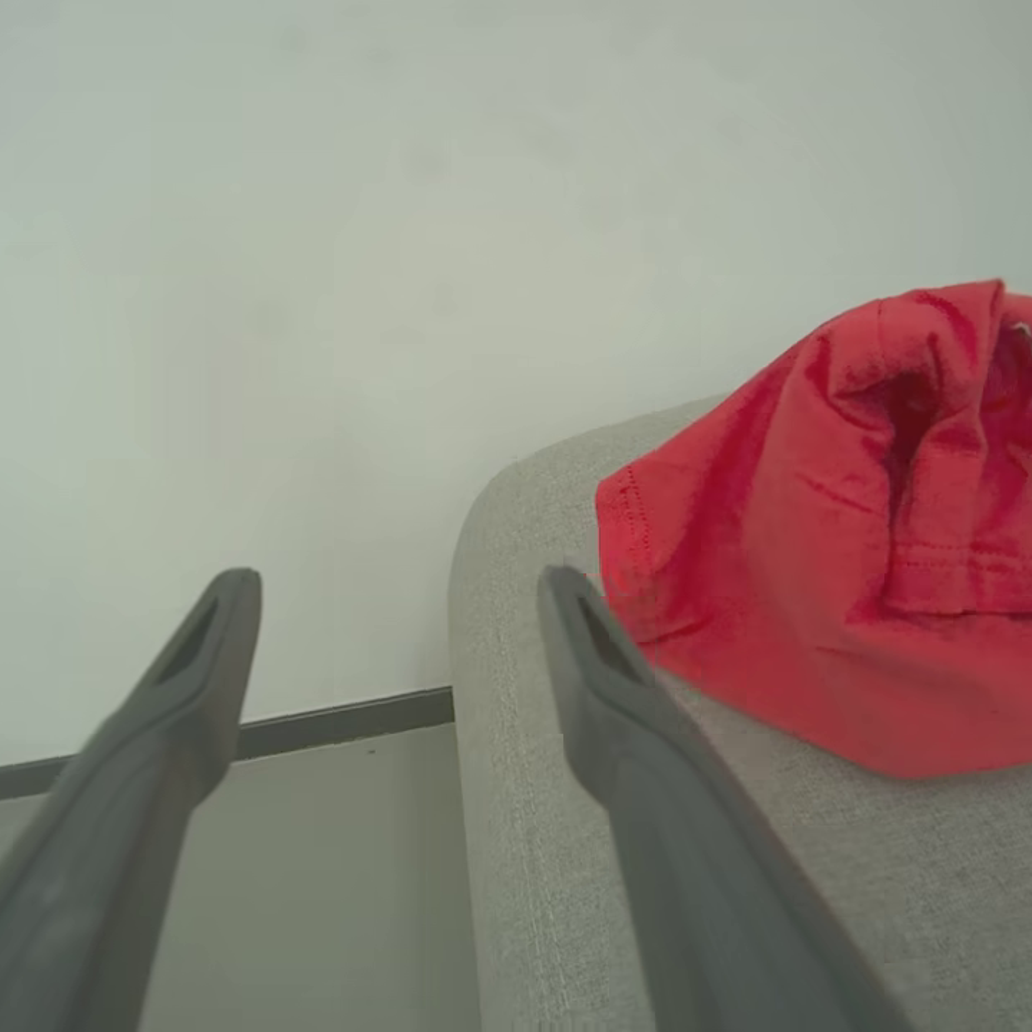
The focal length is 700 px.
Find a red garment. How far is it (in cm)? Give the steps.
Pixel: (951, 549)
Endpoints: (949, 286), (1009, 764)
Apparent span = √((1009 − 949)² + (764 − 286)²) = 482 px
Physical span ≈ 13.5 cm
Depth = focal length × physical span / apparent span = 700 × 13.5 / 482 = 19.6 cm
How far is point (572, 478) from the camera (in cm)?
43.2
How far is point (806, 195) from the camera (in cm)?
43.9
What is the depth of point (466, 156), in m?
0.42
